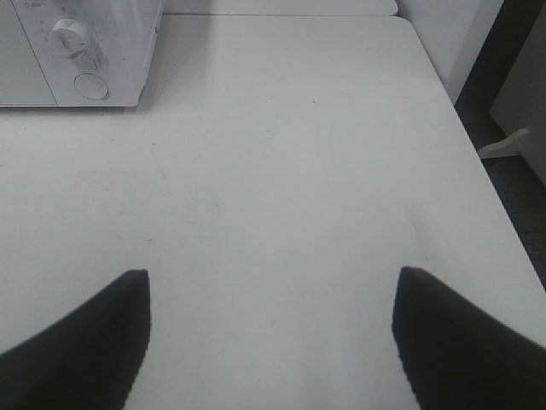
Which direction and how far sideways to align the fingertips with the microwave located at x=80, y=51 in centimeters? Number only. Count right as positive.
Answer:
-18.6
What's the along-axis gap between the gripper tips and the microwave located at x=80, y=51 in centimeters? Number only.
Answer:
35.6
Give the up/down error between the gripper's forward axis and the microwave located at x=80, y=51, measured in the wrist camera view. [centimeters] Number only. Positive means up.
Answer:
+4.6
